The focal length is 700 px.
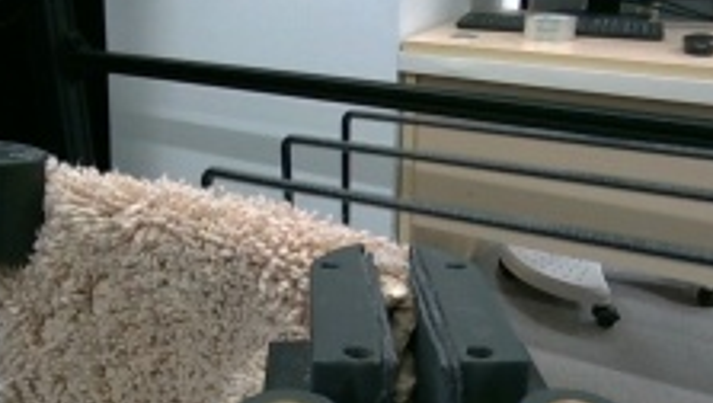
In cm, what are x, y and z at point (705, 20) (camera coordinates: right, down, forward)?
(79.9, -41.2, 166.8)

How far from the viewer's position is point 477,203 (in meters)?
1.559

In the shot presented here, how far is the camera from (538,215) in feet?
4.947

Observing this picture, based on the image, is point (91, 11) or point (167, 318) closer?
point (167, 318)

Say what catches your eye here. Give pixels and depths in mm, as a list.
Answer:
- towel [129,340]: 147 mm
- dark frame bar [545,107]: 1067 mm

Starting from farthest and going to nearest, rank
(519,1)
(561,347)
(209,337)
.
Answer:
(519,1)
(561,347)
(209,337)

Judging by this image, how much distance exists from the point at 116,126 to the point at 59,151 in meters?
0.322

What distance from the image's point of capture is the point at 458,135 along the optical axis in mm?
1502

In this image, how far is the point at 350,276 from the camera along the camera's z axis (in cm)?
9.6

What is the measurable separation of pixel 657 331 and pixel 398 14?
1069 millimetres

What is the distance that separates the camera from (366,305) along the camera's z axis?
0.087 metres

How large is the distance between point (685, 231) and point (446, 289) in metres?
1.422

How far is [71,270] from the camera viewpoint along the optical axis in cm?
15.4

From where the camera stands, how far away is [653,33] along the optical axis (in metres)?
1.488

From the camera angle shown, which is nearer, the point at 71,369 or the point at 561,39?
the point at 71,369

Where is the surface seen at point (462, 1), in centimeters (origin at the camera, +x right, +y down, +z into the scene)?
(25.5, -48.6, 176.0)

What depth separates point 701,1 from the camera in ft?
5.307

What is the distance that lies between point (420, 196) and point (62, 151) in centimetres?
83.5
